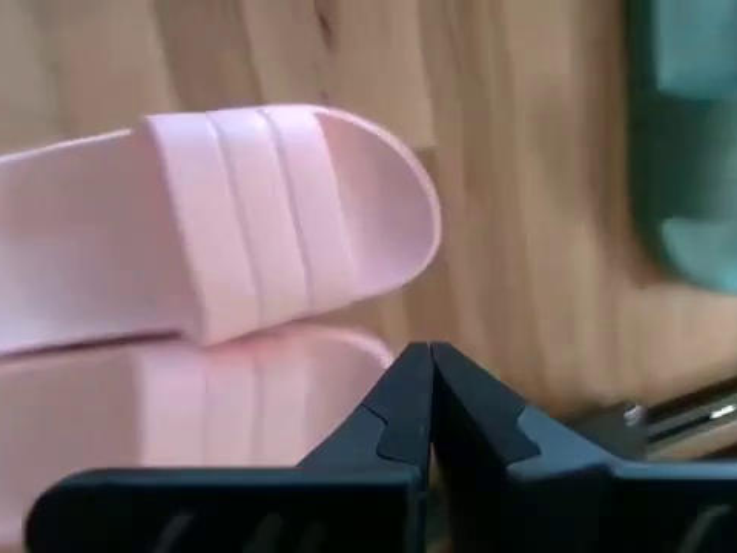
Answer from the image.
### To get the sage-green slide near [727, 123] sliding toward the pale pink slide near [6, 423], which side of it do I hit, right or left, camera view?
right

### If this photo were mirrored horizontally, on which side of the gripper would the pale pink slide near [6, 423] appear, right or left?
right

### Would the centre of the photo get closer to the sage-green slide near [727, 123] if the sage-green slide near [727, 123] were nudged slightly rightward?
no

